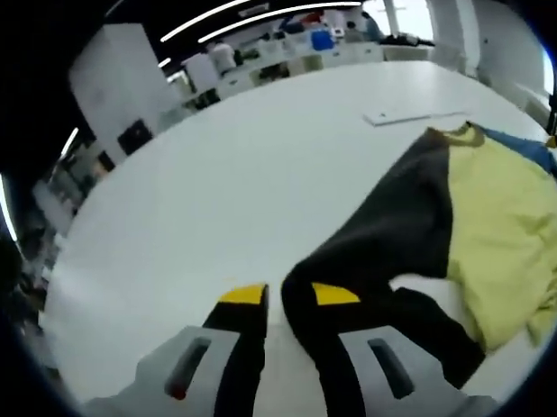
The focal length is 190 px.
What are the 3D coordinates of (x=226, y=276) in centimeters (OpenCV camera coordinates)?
(-5.2, 6.7, 17.8)

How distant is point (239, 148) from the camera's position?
0.347m

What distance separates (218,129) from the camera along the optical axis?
1.545 ft

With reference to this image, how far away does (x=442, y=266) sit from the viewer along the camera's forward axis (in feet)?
0.346

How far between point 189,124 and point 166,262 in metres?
0.635

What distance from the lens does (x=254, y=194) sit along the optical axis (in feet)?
0.796

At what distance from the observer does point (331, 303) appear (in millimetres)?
86

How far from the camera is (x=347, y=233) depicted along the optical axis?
6.12 inches

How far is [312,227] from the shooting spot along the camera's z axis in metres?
0.184

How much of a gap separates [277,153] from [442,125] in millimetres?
303

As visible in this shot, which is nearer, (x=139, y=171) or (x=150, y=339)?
(x=150, y=339)

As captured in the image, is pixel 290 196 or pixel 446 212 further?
pixel 290 196

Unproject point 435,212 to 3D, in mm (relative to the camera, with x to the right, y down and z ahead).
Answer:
(145, 5, 134)

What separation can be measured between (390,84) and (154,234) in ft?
2.152

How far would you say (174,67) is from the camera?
3.924 metres

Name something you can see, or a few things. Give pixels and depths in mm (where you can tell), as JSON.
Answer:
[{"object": "thin flat white sheet", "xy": [410, 116], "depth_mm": 254}, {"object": "garment", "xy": [460, 217]}, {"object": "white table", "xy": [261, 163], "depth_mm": 284}, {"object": "brownish collar", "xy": [464, 131]}]

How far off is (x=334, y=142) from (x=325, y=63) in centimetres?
197.1

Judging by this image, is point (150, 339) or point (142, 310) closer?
point (150, 339)
